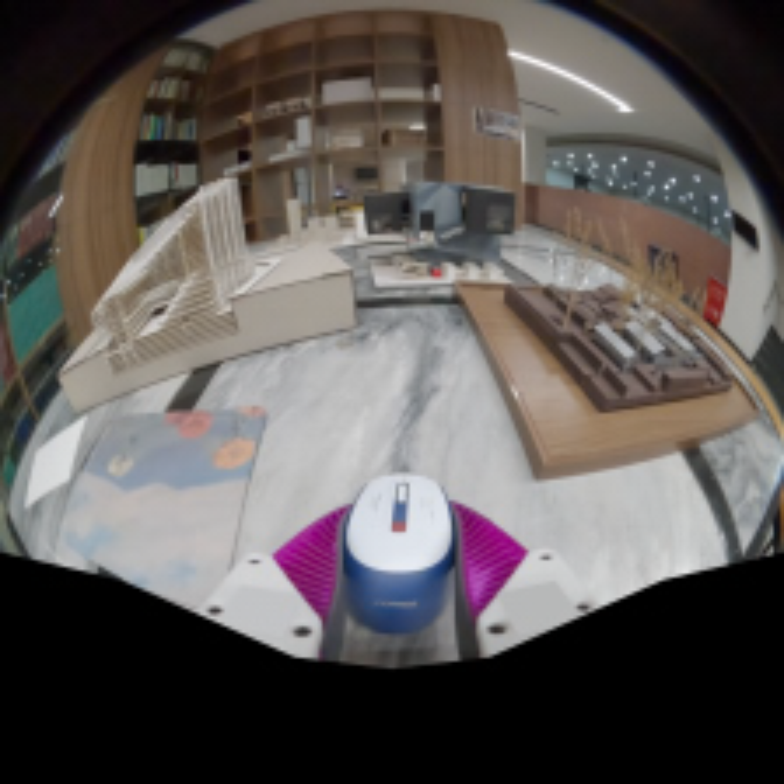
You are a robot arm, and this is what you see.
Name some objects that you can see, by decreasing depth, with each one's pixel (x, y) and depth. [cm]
- computer monitor: [386, 215]; 58.9 cm
- computer monitor: [484, 211]; 48.2 cm
- white architectural model: [176, 288]; 39.7 cm
- brown architectural model: [617, 355]; 29.3 cm
- wooden board: [561, 432]; 24.7 cm

